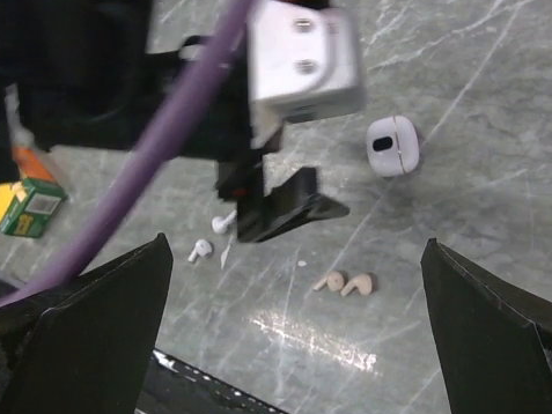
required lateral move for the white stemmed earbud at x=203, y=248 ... left
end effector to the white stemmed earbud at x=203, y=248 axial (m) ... 0.18
